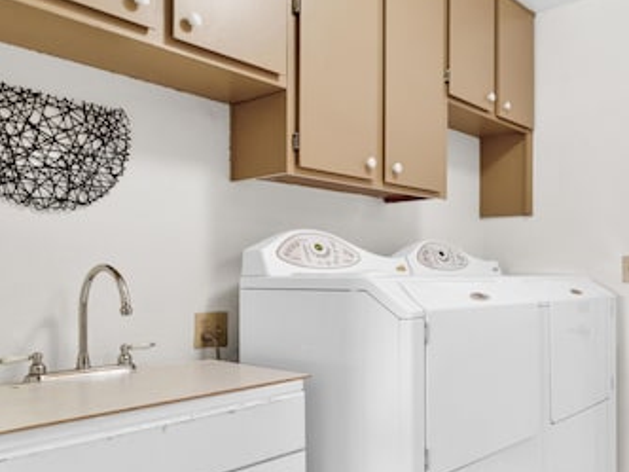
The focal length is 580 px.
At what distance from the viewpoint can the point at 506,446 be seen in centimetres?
171

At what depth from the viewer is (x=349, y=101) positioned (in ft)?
6.78

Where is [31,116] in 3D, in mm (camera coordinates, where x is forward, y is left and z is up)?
(1786, 744, 313)

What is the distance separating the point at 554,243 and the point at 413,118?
1.07 meters

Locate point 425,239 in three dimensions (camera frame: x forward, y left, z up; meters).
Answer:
(2.79, -0.55, -0.02)

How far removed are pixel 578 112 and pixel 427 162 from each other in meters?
1.00

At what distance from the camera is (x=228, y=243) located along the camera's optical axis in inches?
83.4

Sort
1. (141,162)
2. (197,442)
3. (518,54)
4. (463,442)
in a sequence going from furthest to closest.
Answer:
1. (518,54)
2. (141,162)
3. (463,442)
4. (197,442)

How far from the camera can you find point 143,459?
1231mm

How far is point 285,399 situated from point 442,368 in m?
0.42

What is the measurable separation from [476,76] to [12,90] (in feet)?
5.76

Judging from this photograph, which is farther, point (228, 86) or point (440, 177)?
point (440, 177)

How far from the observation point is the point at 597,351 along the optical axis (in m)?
2.27

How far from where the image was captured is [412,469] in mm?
1407

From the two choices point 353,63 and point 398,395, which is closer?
point 398,395

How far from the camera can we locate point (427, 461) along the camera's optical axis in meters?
1.44

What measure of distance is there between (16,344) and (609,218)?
2377 millimetres

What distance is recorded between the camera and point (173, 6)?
66.3 inches

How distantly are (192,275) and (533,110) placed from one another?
1943 millimetres

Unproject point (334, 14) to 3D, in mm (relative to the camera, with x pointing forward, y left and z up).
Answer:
(2041, -84, 735)

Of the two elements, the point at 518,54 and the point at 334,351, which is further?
the point at 518,54

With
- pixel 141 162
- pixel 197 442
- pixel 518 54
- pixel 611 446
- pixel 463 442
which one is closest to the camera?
pixel 197 442

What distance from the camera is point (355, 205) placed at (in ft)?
8.28
